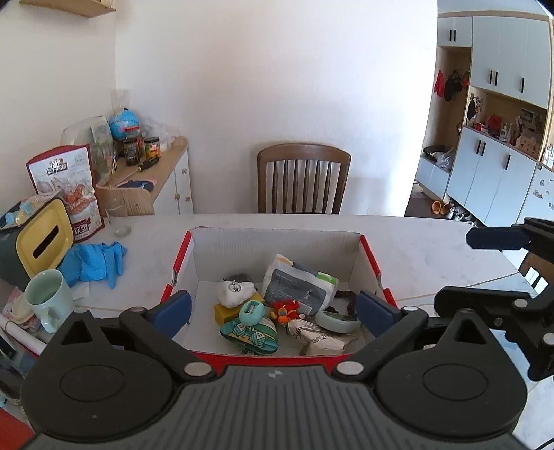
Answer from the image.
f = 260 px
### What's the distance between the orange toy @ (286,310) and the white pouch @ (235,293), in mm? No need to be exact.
74 millimetres

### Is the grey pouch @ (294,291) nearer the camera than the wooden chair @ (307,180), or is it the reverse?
the grey pouch

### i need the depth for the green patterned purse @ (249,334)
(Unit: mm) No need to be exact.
309 millimetres

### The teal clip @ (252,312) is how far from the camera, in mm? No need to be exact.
320 millimetres

